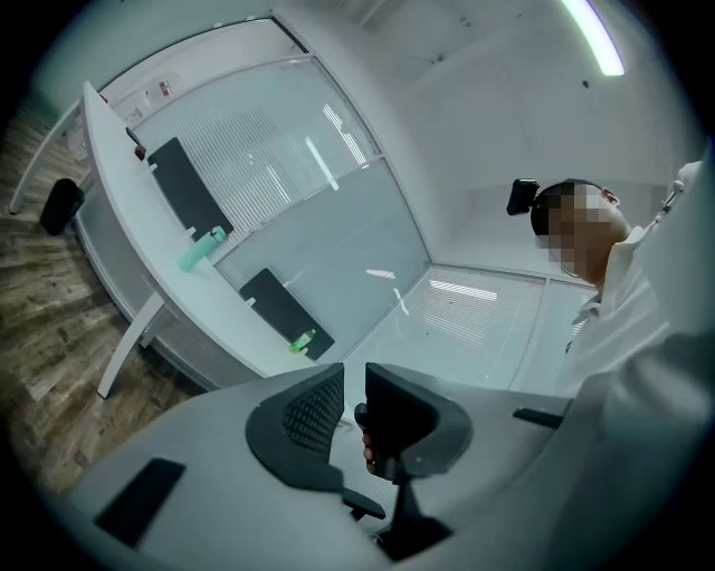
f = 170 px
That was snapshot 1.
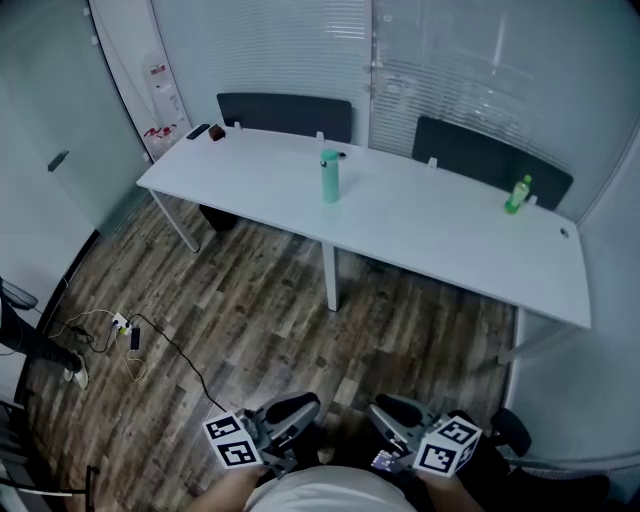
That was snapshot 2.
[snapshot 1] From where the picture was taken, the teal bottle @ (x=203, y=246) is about fifty-two centimetres away.
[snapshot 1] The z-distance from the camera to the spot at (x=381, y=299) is one hundred sixty-one centimetres.
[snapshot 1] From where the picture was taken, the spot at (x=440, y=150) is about one hundred sixty-four centimetres away.
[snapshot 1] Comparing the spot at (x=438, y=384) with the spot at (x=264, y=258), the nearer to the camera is the spot at (x=438, y=384).
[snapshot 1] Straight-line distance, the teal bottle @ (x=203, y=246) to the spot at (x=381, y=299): one hundred forty centimetres.
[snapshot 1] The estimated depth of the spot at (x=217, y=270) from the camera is eighty-eight centimetres.
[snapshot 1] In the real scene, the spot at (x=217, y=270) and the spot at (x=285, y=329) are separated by sixty-one centimetres, point to point.
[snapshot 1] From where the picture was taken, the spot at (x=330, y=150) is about one hundred twelve centimetres away.
